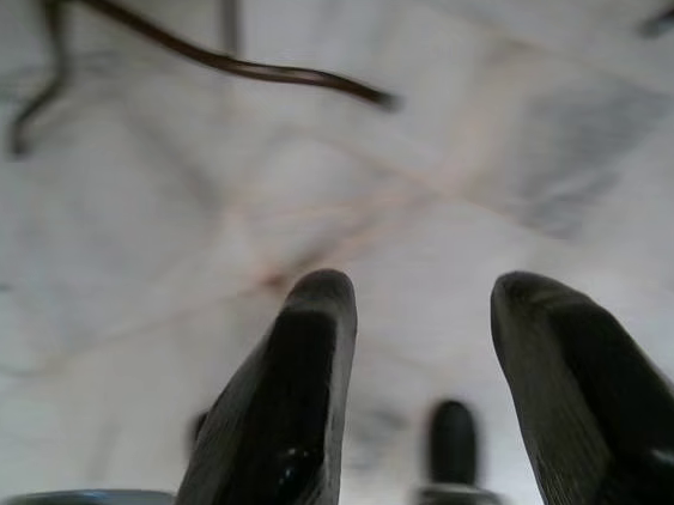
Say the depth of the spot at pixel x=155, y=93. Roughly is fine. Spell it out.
Eighty-five centimetres.

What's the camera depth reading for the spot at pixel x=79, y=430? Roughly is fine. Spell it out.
Seventy-nine centimetres.

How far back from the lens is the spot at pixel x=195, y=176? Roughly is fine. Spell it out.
Eighty-two centimetres.

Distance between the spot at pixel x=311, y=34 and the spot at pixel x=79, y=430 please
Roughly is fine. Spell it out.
Seventy-five centimetres.

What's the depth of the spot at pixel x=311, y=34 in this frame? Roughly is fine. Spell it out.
Eighty-two centimetres.

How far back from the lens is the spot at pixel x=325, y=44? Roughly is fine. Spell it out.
Eighty-one centimetres.

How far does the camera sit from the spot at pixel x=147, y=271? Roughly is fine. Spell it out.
Eighty-one centimetres.

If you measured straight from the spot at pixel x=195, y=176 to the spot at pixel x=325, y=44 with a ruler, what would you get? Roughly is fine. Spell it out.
Thirty-one centimetres.

